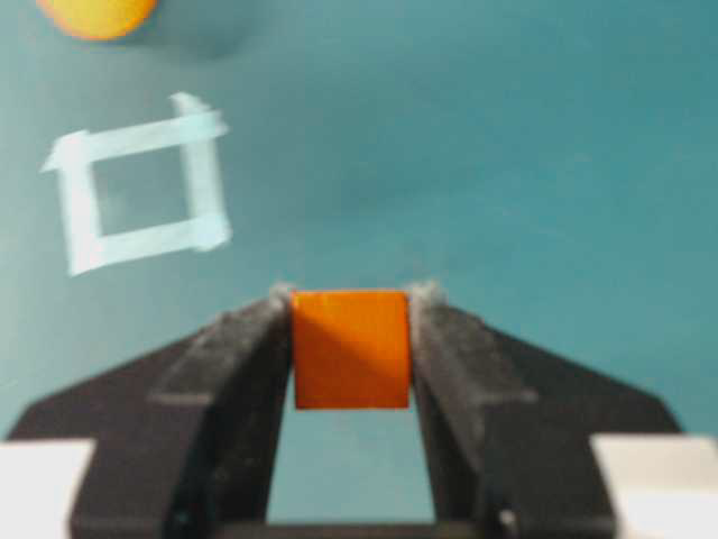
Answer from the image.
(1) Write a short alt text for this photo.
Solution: A dark gripper holds an orange object above a teal surface marked with pale tape.
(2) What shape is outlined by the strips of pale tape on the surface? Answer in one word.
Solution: Square
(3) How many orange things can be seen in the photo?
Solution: Two orange things
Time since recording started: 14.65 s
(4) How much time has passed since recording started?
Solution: 14.65 seconds have passed since recording started.
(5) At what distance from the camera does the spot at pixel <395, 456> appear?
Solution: 29.7 cm
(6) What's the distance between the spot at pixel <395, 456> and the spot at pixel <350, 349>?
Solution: 15.9 cm
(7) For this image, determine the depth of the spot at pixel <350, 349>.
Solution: 14.9 cm
